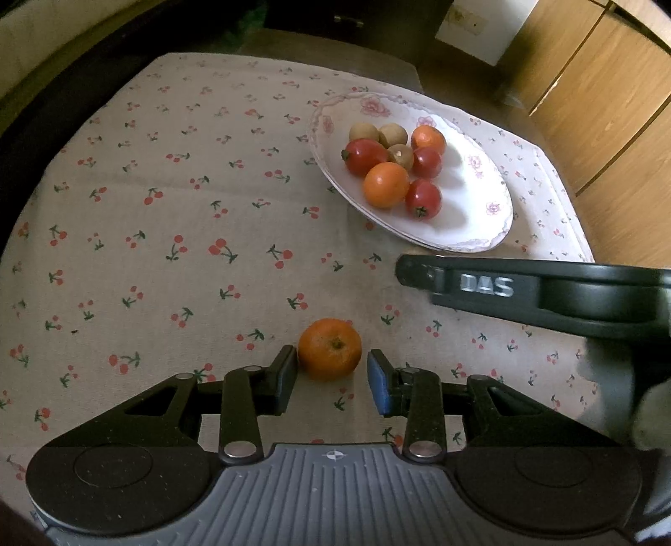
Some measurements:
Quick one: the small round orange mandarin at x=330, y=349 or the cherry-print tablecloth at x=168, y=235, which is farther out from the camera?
The cherry-print tablecloth.
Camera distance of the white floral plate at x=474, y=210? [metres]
About 0.255 metres.
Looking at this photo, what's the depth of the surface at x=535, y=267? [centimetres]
About 7.6 centimetres.
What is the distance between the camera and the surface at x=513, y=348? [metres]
About 0.217 metres.
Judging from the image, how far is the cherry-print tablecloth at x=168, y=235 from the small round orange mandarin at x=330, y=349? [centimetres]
About 12.6 centimetres.
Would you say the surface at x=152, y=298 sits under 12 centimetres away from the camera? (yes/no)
No.
